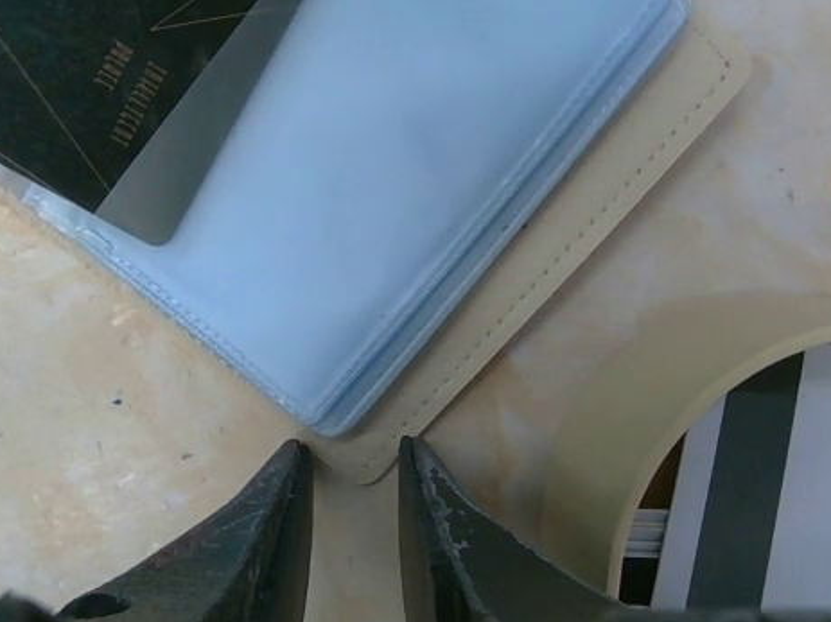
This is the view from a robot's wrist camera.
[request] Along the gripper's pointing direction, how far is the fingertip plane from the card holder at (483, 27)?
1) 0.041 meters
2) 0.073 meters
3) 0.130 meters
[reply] 1)
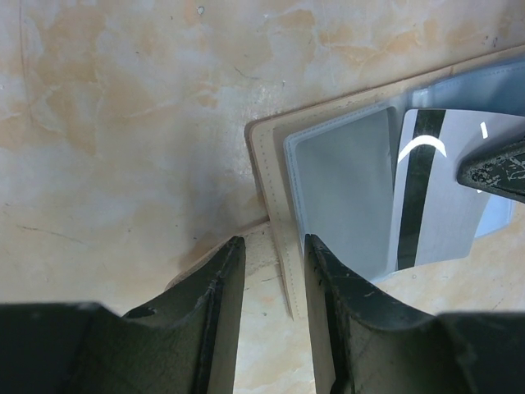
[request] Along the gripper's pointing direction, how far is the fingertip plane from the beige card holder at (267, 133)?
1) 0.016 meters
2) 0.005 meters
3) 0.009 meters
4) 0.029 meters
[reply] 4)
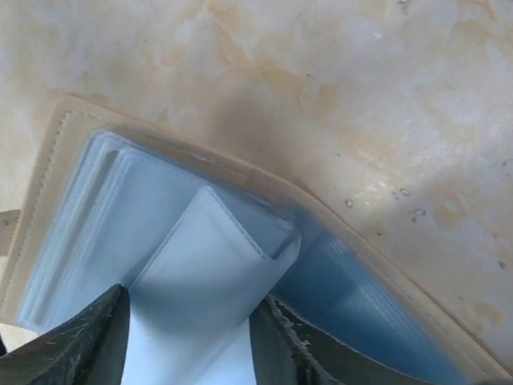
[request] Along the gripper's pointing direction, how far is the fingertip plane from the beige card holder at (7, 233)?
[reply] 0.006 meters
